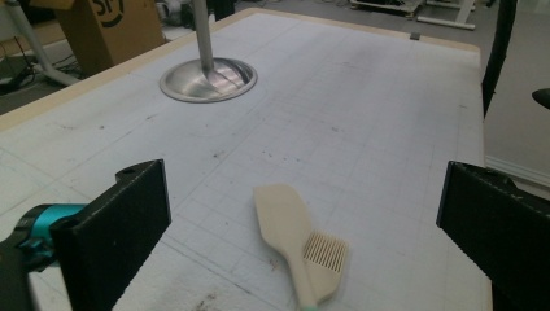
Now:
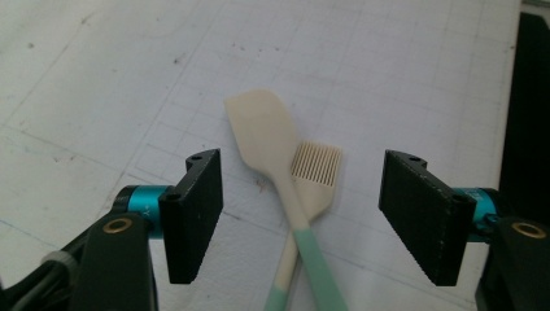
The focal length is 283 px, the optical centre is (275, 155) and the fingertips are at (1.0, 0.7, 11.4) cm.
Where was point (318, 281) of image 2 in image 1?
out of view
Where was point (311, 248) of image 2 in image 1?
out of view
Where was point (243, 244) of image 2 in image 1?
out of view
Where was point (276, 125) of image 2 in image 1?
[295, 212]
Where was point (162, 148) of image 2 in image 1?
[190, 219]
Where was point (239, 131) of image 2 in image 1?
[262, 213]
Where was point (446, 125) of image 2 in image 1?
[438, 237]
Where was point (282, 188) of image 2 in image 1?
[294, 266]
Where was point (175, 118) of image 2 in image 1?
[206, 197]
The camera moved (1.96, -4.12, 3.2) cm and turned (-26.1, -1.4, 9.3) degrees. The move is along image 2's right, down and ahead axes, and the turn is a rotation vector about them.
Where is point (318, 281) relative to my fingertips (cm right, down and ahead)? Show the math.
In image 1: out of view, so can't triangulate
Estimated depth ≈ 16.7 cm
Right of the camera = (x - centre x) * depth / focal length = (318 - 275) * 16.7 / 283 = 2.5 cm
Down from the camera = (y - centre y) * depth / focal length = (281 - 155) * 16.7 / 283 = 7.4 cm
From the fingertips = (right, down, depth) - fingertips = (2.5, 7.4, 16.7) - (1.0, 0.7, 11.4) = (1.5, 6.7, 5.3) cm
Between the fingers? no
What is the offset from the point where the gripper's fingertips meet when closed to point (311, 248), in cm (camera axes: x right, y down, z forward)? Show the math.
In image 1: out of view, so can't triangulate
Estimated depth ≈ 17.2 cm
Right of the camera = (x - centre x) * depth / focal length = (311 - 275) * 17.2 / 283 = 2.2 cm
Down from the camera = (y - centre y) * depth / focal length = (248 - 155) * 17.2 / 283 = 5.7 cm
From the fingertips = (right, down, depth) - fingertips = (2.2, 5.7, 17.2) - (1.0, 0.7, 11.4) = (1.2, 5.0, 5.8) cm
Between the fingers? no
